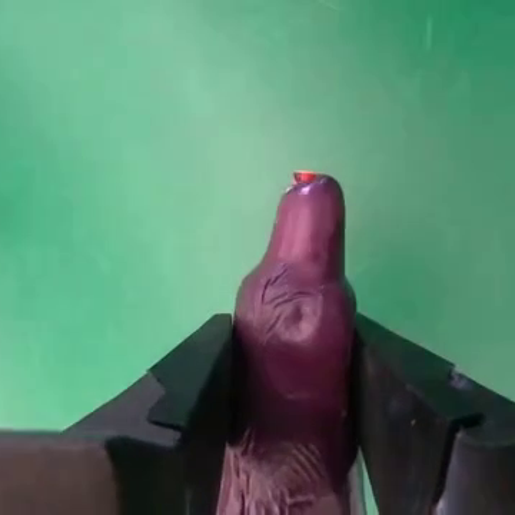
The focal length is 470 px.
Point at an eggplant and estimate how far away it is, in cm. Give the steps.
Pixel: (295, 329)
Opposite edges: (238, 341), (353, 348)
Size in the image = √((353 − 238)² + (348 − 341)²) = 115 px
True size ≈ 2.3 cm
Distance from the camera = focal length × true size / size in the image = 470 × 2.3 / 115 = 9.4 cm
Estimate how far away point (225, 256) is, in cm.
24.6
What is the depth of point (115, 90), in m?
0.26
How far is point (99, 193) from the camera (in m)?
0.26
